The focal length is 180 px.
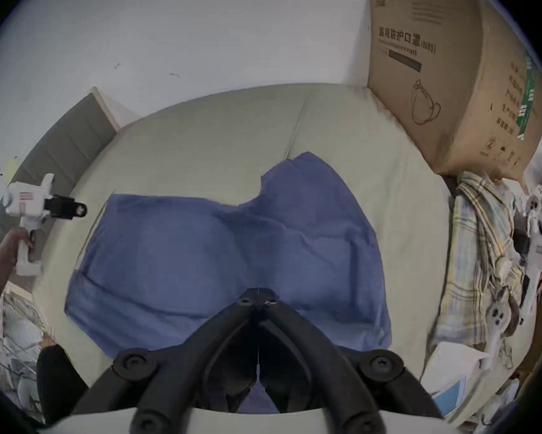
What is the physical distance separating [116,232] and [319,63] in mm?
955

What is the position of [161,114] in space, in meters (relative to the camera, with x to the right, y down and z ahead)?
(-0.569, -0.540, 0.723)

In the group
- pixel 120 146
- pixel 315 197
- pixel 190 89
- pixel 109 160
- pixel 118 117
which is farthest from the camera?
pixel 118 117

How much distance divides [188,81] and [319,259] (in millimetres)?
969

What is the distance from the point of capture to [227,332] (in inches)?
2.59

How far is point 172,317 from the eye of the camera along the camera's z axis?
0.699 feet

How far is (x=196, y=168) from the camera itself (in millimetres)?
397

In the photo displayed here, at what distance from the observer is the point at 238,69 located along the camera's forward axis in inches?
24.66

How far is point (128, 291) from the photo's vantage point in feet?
0.785

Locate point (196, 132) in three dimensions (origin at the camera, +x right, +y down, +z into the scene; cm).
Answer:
(-23.6, -27.5, 50.6)

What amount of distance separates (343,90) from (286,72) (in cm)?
26.4

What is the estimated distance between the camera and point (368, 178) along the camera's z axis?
0.322 m

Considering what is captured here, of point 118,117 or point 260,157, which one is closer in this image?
point 260,157

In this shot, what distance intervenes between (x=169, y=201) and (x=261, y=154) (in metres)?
0.229

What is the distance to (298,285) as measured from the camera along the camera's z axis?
0.218 metres

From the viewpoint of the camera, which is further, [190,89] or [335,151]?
[190,89]

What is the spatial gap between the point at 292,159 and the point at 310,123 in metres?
0.174

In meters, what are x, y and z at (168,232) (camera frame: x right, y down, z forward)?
(-0.189, 0.029, 0.297)

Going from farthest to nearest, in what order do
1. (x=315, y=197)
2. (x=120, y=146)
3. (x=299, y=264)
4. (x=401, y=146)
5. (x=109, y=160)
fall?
1. (x=120, y=146)
2. (x=109, y=160)
3. (x=401, y=146)
4. (x=315, y=197)
5. (x=299, y=264)

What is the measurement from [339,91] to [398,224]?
1.997 feet

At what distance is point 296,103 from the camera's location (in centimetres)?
52.9

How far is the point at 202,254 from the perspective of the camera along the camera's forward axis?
270 millimetres
